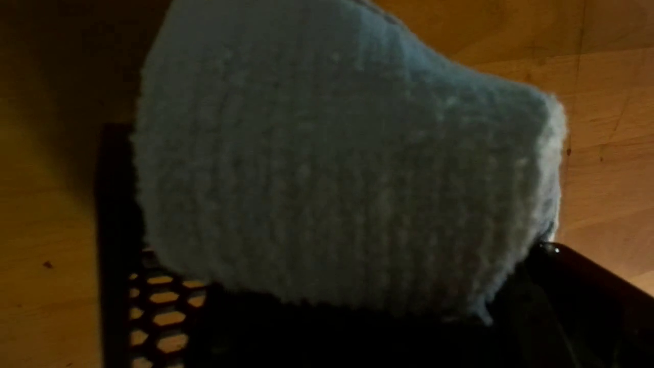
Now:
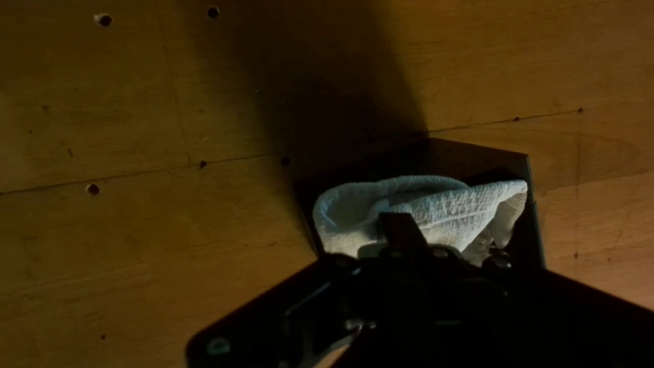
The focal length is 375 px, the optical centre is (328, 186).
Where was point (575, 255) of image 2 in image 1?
[568, 151]
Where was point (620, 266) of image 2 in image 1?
[611, 168]
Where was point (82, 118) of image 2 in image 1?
out of view
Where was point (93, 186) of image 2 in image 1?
out of view
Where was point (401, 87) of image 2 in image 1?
out of view
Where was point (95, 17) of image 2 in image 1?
out of view
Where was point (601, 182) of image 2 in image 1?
[604, 54]
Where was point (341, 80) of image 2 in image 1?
out of view
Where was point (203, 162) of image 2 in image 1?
out of view
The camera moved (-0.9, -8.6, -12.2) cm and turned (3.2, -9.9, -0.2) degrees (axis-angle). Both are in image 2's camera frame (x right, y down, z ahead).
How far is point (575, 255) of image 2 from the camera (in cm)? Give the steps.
In image 1: (568, 151)
Lens distortion: small
With the camera's turn undone = (568, 151) rotated by (-3.2, 9.9, 0.2) degrees = (671, 170)
Parallax in x = 671 − 575 = 96 px
Pixels from centre = 671 − 328 = 343 px
Depth = (focal length × move right − pixels from centre × move ahead) / parallax = (375 × (-0.9) − 343 × (-12.2)) / 96 = (-337.5 − (-4184.6)) / 96 = 3847.1 / 96 = 40.1 cm
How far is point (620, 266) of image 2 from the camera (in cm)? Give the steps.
In image 1: (611, 168)
Lens distortion: small
With the camera's turn undone = (611, 168) rotated by (-3.2, 9.9, 0.2) degrees = (729, 189)
Parallax in x = 729 − 620 = 109 px
Pixels from centre = 729 − 328 = 401 px
Depth = (focal length × move right − pixels from centre × move ahead) / parallax = (375 × (-0.9) − 401 × (-12.2)) / 109 = (-337.5 − (-4892.2)) / 109 = 4554.7 / 109 = 41.8 cm
